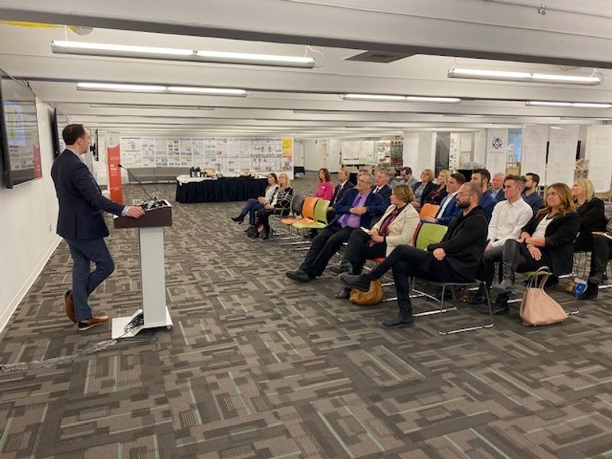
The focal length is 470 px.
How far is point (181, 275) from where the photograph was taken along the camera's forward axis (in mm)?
5855

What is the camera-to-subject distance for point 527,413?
2.76 m

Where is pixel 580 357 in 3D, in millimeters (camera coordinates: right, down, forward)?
(2034, 950, 3502)

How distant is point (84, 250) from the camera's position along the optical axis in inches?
148

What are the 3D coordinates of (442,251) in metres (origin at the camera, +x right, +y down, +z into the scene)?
(1.15, 0.18, 3.99)

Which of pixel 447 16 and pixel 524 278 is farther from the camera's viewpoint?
pixel 524 278

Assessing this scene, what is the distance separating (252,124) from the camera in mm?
14859

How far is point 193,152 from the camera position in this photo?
23.6 meters

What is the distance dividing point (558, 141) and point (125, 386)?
14.8 meters

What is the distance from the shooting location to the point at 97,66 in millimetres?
5945

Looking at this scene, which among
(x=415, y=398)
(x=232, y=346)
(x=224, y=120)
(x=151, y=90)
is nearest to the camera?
(x=415, y=398)

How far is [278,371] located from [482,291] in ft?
8.36

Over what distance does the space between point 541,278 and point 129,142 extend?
73.0 feet

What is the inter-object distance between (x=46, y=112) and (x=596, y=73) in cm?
916

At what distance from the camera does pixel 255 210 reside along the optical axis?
8.71 m

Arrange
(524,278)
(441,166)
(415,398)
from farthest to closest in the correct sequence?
(441,166) > (524,278) > (415,398)

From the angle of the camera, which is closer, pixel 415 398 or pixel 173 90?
pixel 415 398

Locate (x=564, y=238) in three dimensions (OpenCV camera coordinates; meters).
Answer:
(2.37, 0.08, 4.33)

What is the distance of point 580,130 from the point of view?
21.1 metres

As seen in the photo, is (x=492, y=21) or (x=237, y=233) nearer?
(x=492, y=21)

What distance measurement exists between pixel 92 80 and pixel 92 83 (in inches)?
7.0

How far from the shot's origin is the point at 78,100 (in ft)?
25.3

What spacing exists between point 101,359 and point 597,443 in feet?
10.5
